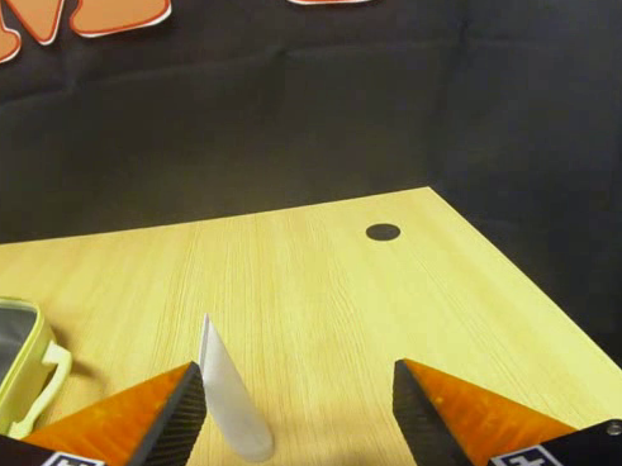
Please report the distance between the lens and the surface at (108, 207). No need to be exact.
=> It's 654 millimeters away.
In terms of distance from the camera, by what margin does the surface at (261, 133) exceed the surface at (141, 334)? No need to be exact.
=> About 175 millimeters further away.
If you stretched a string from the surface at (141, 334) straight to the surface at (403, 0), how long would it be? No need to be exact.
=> approx 672 millimeters
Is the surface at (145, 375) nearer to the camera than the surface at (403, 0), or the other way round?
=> It looks like the surface at (145, 375) is nearer.
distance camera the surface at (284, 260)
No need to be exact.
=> 588 millimeters, roughly.
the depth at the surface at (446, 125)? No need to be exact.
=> Roughly 703 millimeters.
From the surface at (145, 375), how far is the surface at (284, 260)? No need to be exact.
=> 275 millimeters or so.
